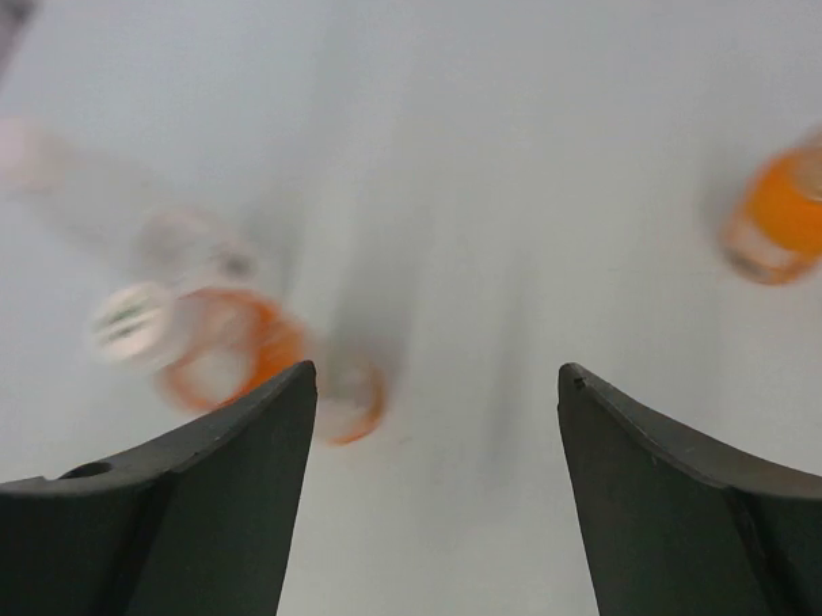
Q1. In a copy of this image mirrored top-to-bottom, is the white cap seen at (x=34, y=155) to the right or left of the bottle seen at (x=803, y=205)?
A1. left

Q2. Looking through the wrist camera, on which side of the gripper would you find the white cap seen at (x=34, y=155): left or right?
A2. left

